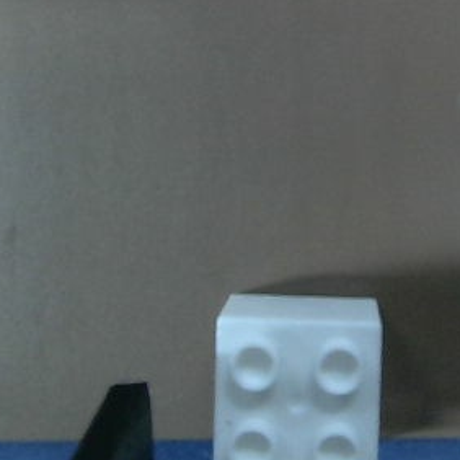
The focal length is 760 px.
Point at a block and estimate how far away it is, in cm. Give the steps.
Location: (297, 358)
Endpoints: (216, 387), (379, 392)
Size in the image = √((379 - 216)² + (392 - 387)²) = 163 px
True size ≈ 3.2 cm
Depth = focal length · true size / size in the image = 760 · 3.2 / 163 = 14.9 cm
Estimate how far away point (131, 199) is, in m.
0.166
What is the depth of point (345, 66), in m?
0.163
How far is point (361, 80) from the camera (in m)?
0.163
